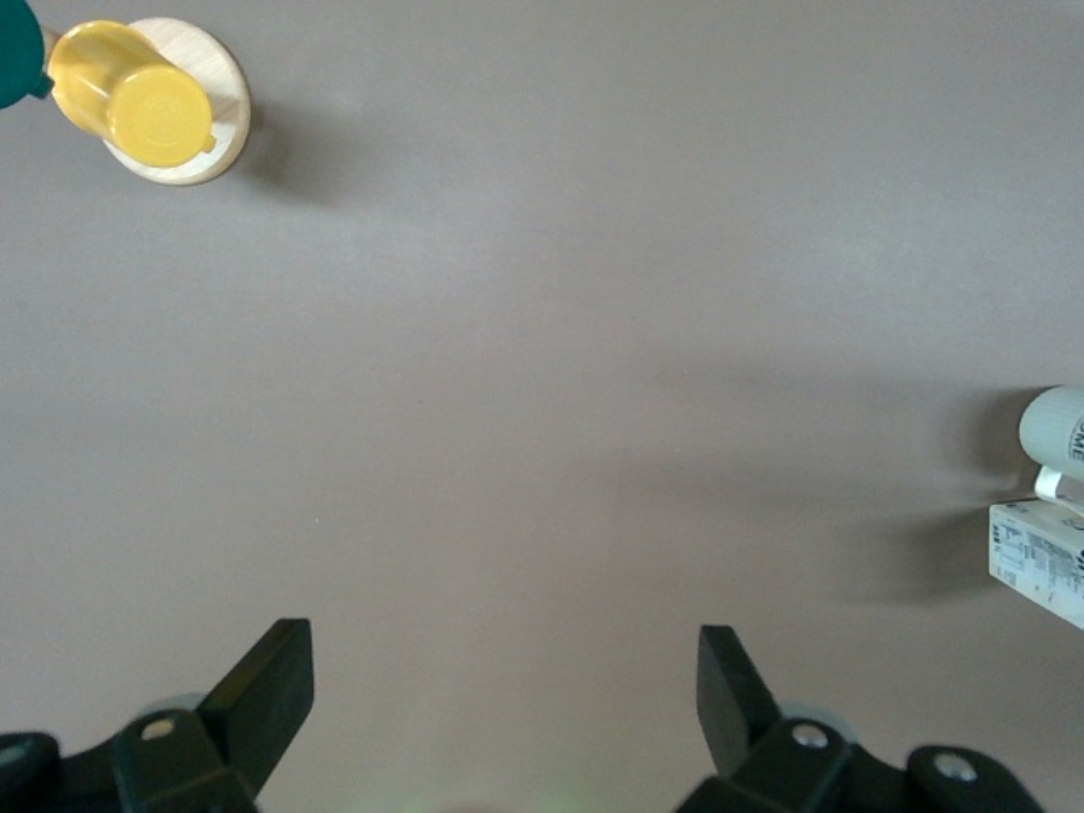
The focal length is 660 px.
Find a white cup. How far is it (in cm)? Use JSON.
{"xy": [1052, 424], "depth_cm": 55.5}
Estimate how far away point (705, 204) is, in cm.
56.3
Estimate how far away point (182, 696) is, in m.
0.662
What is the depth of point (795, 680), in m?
0.647
